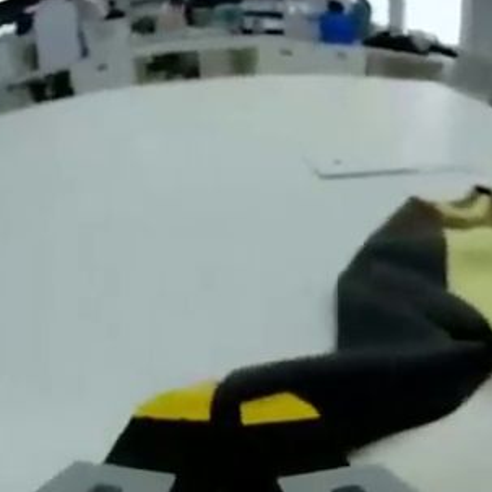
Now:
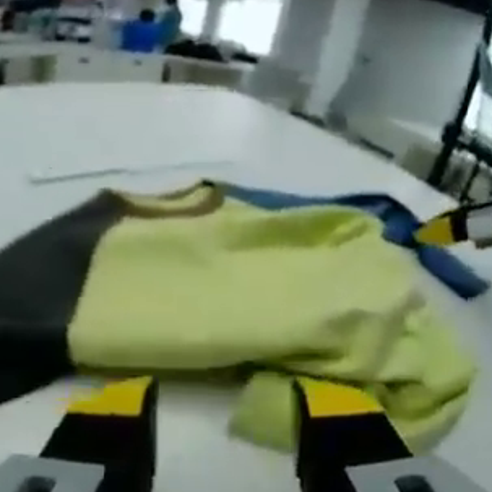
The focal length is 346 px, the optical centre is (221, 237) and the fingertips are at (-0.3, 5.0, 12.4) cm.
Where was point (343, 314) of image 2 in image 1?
out of view
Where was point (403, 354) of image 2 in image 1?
out of view
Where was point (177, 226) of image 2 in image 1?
[487, 236]
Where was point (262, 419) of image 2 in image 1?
out of view
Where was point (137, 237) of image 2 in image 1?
[467, 249]
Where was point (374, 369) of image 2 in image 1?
out of view
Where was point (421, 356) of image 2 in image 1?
out of view
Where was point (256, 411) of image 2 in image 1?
out of view
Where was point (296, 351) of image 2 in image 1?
out of view
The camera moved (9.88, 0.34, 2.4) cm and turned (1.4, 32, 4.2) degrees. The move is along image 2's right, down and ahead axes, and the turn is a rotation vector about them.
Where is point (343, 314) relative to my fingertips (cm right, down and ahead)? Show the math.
Match in image 1: out of view, so can't triangulate
Depth ≈ 16.8 cm
Right of the camera ≈ 6.3 cm
Down from the camera ≈ 3.9 cm
From the fingertips = (right, down, depth) - fingertips = (6.3, 3.9, 16.8) - (-0.3, 5.0, 12.4) = (6.6, -1.1, 4.4) cm
Would closing now pinch that exact spot? no
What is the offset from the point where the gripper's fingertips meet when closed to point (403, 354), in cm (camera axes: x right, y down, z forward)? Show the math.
Match in image 1: out of view, so can't triangulate
Depth ≈ 16.7 cm
Right of the camera ≈ 10.2 cm
Down from the camera ≈ 6.6 cm
From the fingertips = (right, down, depth) - fingertips = (10.2, 6.6, 16.7) - (-0.3, 5.0, 12.4) = (10.5, 1.6, 4.3) cm
Would closing now pinch that exact spot? no
